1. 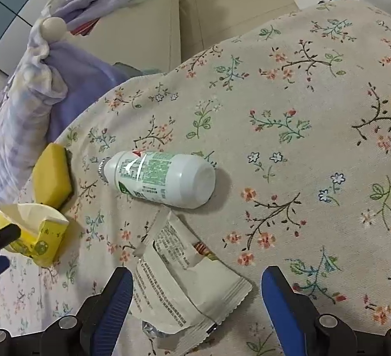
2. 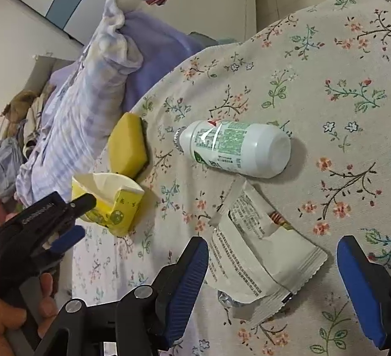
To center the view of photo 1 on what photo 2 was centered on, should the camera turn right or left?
left
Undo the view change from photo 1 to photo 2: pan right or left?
right
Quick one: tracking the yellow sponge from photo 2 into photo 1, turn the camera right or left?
left
